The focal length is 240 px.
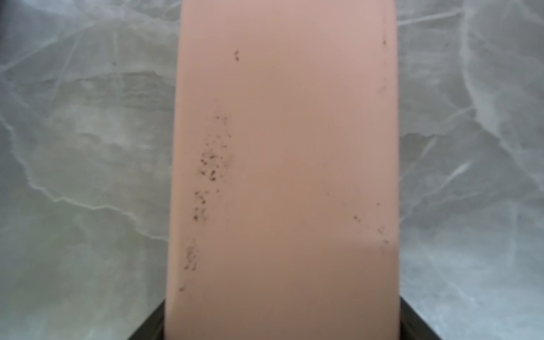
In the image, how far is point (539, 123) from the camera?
0.10 meters

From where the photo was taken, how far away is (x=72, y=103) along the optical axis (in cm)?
10.9

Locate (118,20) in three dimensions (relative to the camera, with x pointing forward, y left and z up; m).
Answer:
(0.108, 0.068, 0.063)

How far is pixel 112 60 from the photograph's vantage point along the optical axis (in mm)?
108

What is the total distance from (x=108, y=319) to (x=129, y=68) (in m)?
0.10

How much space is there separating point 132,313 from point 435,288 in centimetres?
12.4

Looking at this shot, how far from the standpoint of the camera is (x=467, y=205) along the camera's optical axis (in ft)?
0.32

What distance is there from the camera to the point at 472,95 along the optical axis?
0.321 ft

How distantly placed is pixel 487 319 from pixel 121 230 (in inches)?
6.02

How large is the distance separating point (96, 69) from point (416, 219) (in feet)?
0.49

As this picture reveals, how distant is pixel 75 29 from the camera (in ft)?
0.36

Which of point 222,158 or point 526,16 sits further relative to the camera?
point 526,16

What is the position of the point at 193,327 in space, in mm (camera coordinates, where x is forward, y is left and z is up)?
(69, 21, -40)

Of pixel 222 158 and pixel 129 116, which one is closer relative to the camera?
pixel 222 158

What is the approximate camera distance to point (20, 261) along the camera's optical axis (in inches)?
4.26

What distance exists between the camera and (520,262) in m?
0.10
